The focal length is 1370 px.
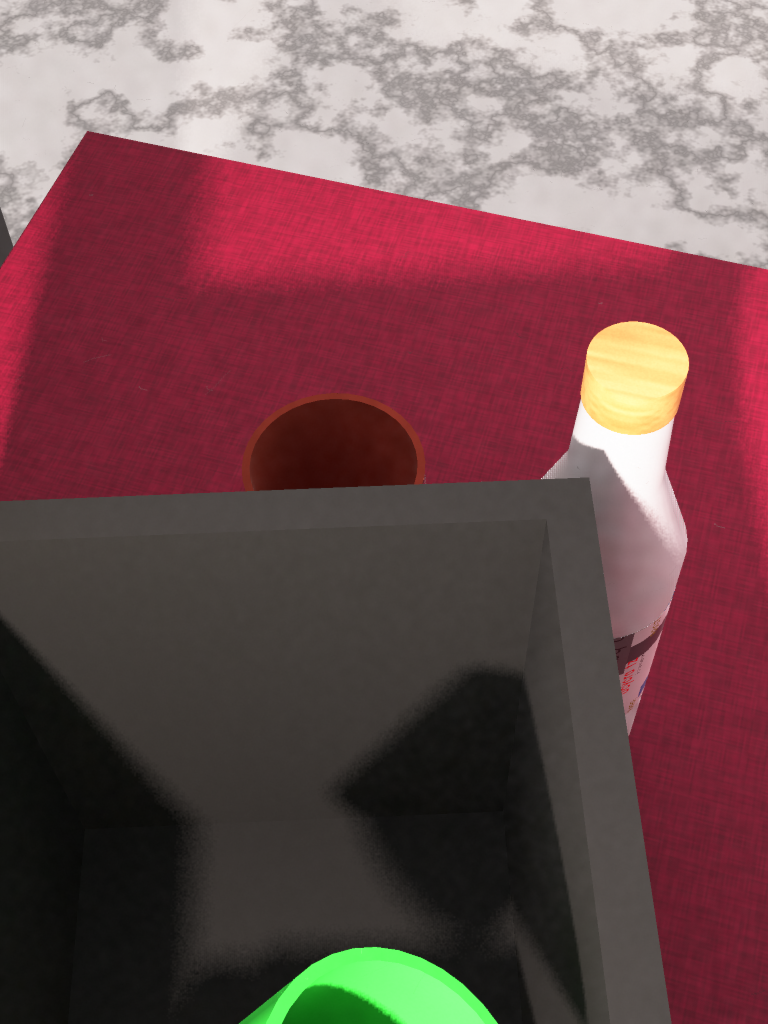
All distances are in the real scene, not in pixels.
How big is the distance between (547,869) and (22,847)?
0.589ft

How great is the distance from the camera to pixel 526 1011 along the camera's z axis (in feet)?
1.644

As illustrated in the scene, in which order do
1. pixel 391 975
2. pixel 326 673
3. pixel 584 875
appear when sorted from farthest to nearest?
pixel 326 673 → pixel 584 875 → pixel 391 975

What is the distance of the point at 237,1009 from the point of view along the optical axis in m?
0.523

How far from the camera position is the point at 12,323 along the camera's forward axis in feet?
2.379

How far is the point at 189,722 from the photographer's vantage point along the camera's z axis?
485 millimetres

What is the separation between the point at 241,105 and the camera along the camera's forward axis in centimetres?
192.4

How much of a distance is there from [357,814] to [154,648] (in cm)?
16.0

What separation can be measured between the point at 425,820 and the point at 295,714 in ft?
0.359

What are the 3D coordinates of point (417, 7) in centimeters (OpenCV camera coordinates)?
(5.0, -75.2, 204.2)

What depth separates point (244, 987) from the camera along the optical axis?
52.7 cm

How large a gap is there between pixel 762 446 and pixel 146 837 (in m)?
0.346

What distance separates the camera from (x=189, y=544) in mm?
390

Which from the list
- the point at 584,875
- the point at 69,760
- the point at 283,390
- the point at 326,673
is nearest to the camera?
the point at 584,875

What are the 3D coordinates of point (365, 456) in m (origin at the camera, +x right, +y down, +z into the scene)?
(-0.008, -0.023, 0.570)

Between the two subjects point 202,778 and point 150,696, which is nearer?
point 150,696

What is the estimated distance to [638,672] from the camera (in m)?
0.519

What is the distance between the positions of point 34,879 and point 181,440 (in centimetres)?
25.9

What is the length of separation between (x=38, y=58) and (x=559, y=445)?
1570mm

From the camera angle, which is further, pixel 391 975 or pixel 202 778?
pixel 202 778

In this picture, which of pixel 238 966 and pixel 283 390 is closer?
pixel 238 966

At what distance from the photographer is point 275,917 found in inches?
21.36

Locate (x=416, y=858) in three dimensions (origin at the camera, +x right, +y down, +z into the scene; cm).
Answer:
(1.3, 14.0, 55.5)
